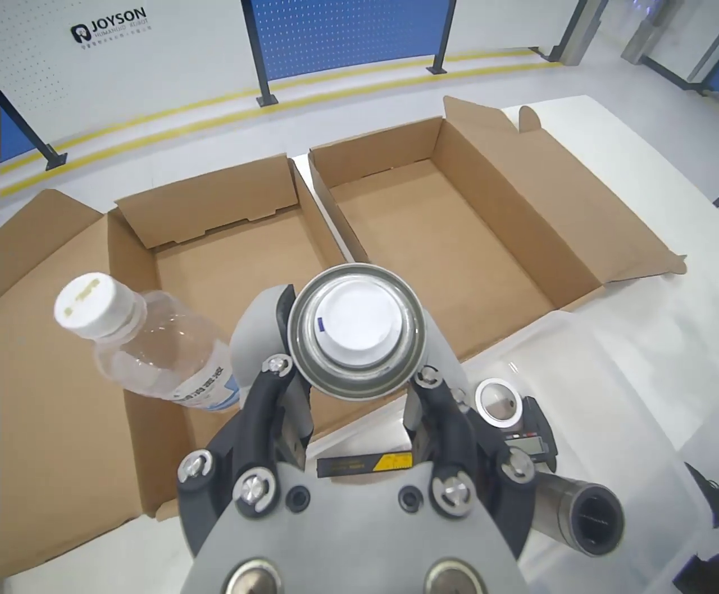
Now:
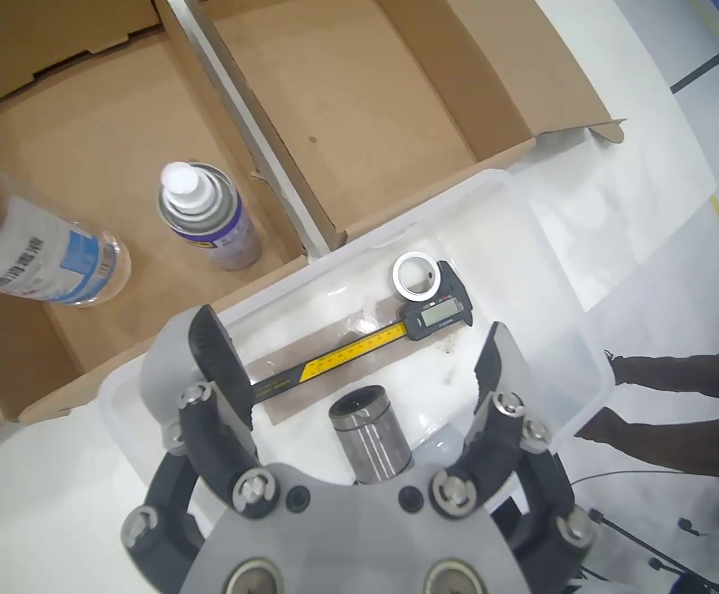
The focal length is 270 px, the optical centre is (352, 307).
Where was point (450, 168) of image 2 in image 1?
[523, 306]
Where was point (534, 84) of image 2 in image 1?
[593, 238]
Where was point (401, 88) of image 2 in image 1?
[474, 243]
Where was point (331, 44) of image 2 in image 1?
[417, 215]
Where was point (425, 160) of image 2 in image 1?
[499, 299]
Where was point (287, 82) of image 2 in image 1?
[385, 243]
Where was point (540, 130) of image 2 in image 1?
[607, 278]
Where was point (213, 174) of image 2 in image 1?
hidden
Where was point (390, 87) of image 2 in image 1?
[464, 243]
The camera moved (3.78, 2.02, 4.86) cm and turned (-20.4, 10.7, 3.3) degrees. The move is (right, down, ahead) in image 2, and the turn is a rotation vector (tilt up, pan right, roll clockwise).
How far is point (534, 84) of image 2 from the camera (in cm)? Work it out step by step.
Same point in image 1: (593, 238)
Lens distortion: too large to triangulate
Depth by eye ≈ 26.1 cm
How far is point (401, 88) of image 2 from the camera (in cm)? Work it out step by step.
Same point in image 1: (474, 243)
Lens distortion: too large to triangulate
Depth by eye ≈ 28.7 cm
